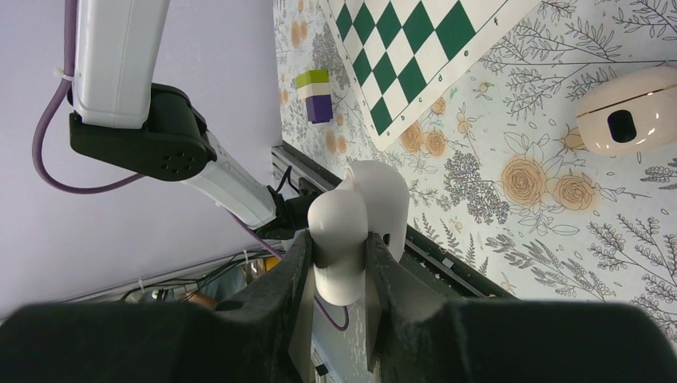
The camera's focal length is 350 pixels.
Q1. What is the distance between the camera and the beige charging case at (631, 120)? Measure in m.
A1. 0.193

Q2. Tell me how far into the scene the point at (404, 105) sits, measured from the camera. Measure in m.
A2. 0.400

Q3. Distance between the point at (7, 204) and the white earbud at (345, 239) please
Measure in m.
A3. 0.882

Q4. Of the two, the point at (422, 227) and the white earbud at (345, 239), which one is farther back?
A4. point at (422, 227)

